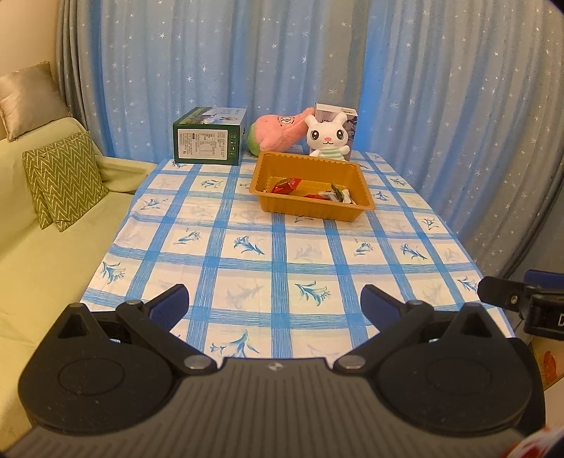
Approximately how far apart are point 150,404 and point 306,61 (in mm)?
1100

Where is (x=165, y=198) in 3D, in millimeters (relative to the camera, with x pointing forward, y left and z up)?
(599, 267, 58)

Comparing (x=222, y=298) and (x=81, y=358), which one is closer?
(x=81, y=358)

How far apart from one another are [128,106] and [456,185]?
1.663m

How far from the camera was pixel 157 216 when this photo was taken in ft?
1.779

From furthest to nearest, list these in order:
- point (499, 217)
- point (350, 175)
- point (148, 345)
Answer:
point (499, 217) → point (350, 175) → point (148, 345)

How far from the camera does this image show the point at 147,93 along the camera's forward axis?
1.075 m

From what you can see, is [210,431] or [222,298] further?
[222,298]

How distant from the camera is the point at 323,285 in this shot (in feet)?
1.433

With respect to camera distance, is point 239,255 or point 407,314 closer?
point 407,314

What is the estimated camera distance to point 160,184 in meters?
0.649

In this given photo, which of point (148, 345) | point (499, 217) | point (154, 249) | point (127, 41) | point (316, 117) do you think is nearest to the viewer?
point (148, 345)

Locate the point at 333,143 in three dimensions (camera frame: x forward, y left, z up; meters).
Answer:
(0.727, -0.168, 0.231)

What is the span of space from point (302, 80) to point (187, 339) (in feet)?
3.254

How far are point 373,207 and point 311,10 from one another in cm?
81.2

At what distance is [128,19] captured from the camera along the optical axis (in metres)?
0.841

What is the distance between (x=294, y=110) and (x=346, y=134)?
1.217 ft

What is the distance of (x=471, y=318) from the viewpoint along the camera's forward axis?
0.068m

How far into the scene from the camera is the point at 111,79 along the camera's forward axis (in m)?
1.029

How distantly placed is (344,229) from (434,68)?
0.784 meters

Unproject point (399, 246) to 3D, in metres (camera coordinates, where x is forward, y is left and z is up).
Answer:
(0.537, -0.276, -0.051)

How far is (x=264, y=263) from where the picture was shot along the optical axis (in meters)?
0.468

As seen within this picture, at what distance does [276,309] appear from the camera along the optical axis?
390mm
